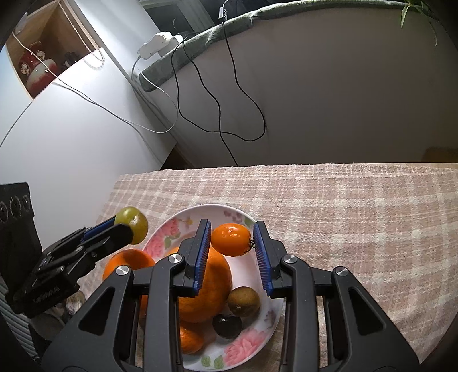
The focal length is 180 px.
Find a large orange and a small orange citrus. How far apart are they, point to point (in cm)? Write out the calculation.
Large orange: pixel (209, 286), depth ≈ 11.2 cm
Small orange citrus: pixel (231, 239), depth ≈ 11.4 cm
Offset across the image ≈ 4.2 cm
Depth offset = 11.4 - 11.2 = 0.2 cm
Distance = √(offset across the image² + depth offset²) = √(4.2² + 0.2²) = 4.2 cm
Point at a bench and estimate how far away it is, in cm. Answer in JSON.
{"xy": [358, 206], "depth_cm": 14.4}
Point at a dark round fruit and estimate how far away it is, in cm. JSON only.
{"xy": [227, 325], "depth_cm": 10.6}
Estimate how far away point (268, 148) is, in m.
0.573
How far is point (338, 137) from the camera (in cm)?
44.1
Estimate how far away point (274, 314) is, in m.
0.098
